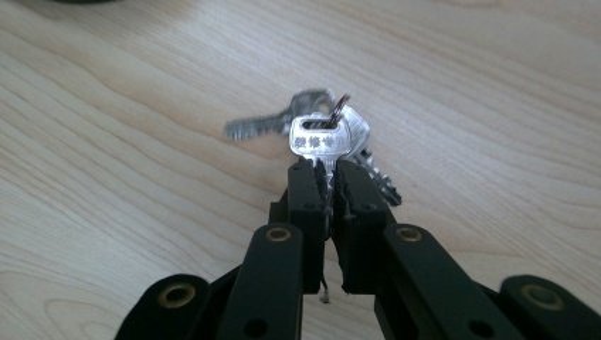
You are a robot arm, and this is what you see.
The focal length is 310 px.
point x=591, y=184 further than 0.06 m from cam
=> yes
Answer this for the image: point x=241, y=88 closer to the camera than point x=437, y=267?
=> no
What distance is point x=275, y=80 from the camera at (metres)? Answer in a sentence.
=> It's about 0.143 m away.
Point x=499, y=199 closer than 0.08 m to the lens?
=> no
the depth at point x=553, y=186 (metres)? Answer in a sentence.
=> It's roughly 0.136 m from the lens.
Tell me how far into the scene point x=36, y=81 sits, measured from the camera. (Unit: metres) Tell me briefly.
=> Somewhere near 0.151 m.
